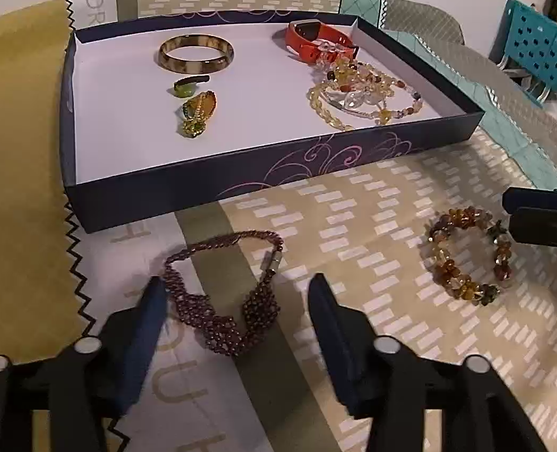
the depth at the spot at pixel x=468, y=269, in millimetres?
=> 162 millimetres
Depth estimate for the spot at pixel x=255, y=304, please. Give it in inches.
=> 5.0 inches
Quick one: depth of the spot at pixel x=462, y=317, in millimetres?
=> 143 millimetres
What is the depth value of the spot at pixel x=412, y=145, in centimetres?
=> 20.0 centimetres
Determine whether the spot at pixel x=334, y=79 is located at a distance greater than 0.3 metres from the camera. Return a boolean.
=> False
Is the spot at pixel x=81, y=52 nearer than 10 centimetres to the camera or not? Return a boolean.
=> False
